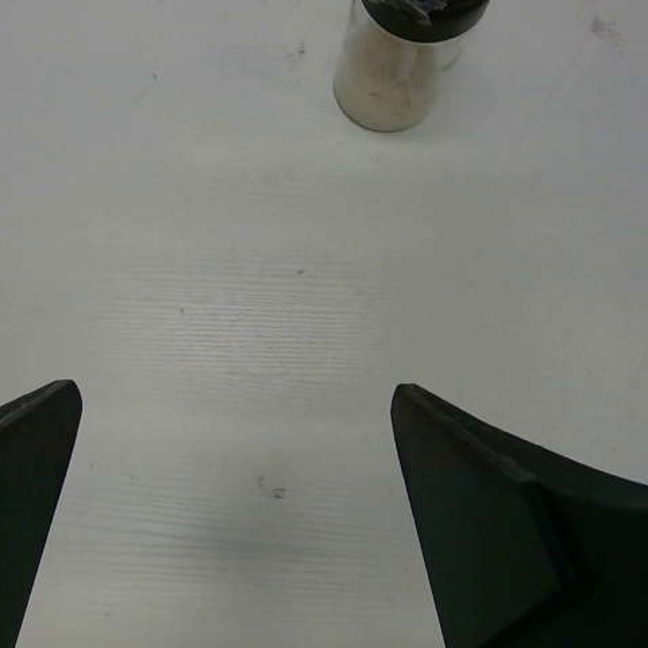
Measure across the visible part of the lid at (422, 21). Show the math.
Actual size ≈ 4.4 cm
Edge pixels: (377, 21), (477, 21)
Apparent size = 477 − 377 = 100 px
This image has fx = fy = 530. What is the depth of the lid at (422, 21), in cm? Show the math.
Depth = focal length × actual size / apparent size = 530 × 4.4 / 100 = 23.3 cm
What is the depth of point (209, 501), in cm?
29.8
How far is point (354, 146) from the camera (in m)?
0.32
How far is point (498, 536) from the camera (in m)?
0.09
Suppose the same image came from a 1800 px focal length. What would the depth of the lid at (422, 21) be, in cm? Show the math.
Depth = focal length × actual size / apparent size = 1800 × 4.4 / 100 = 79.2 cm
